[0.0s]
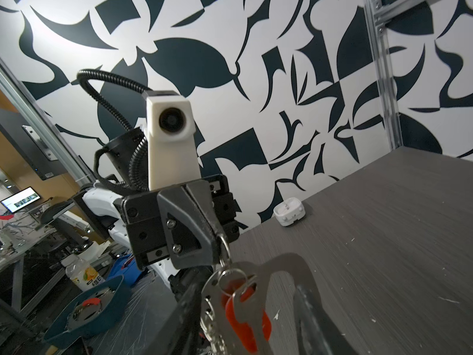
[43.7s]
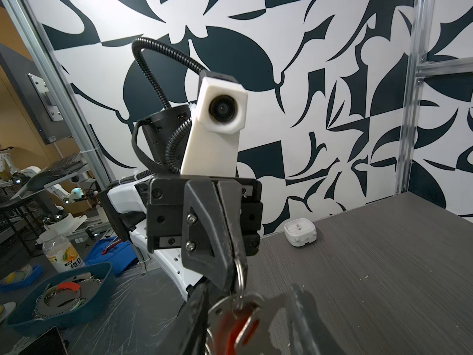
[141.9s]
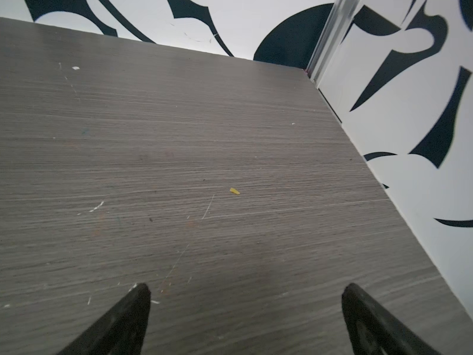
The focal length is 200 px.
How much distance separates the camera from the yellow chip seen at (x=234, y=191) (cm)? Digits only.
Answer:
21
